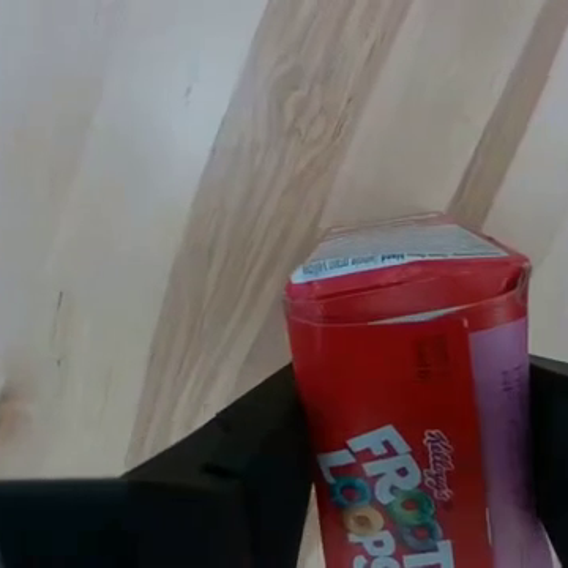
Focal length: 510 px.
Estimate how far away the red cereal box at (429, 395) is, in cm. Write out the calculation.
Actual span ≈ 3.7 cm
Opposite edges: (303, 406), (527, 388)
Span in pixels = sqrt((527 - 303)^2 + (406 - 388)^2) = 225 px
Distance = focal length * actual span / span in pixels = 510 * 3.7 / 225 = 8.4 cm
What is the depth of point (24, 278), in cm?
17.3
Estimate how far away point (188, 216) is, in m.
0.171
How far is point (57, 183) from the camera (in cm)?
16.7
